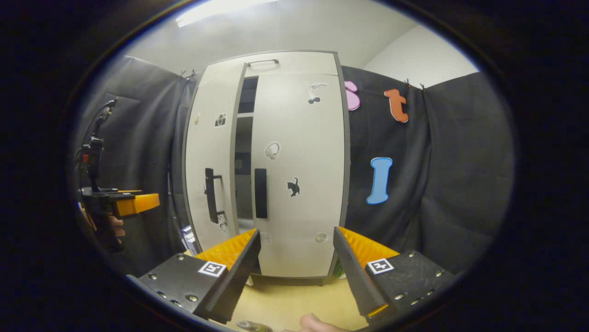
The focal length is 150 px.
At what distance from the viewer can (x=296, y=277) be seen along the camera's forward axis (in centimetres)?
41.0

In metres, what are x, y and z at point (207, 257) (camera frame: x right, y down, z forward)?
(-0.066, 0.075, 0.078)

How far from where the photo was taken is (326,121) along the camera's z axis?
1.249ft

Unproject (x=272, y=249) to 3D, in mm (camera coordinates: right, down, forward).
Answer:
(-74, 288, 402)

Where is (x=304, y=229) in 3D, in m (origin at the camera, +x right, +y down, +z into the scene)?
(0.027, 0.198, 0.395)

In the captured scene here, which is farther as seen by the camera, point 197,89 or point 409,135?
point 409,135

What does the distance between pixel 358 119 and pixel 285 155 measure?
0.597 m

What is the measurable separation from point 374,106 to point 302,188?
764 millimetres

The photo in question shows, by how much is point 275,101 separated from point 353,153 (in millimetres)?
552

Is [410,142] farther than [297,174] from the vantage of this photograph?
Yes

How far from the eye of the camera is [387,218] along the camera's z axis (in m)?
0.805

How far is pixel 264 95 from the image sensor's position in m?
0.382

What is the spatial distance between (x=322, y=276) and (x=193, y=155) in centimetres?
64.6

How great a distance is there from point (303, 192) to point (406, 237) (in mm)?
1116

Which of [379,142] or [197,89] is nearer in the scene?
[197,89]

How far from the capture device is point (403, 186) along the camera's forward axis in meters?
0.778

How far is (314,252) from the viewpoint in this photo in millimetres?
400

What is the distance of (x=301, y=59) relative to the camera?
1.234 feet

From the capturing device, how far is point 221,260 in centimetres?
7.7

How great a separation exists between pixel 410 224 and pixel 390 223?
233mm

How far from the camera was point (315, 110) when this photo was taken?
380 millimetres
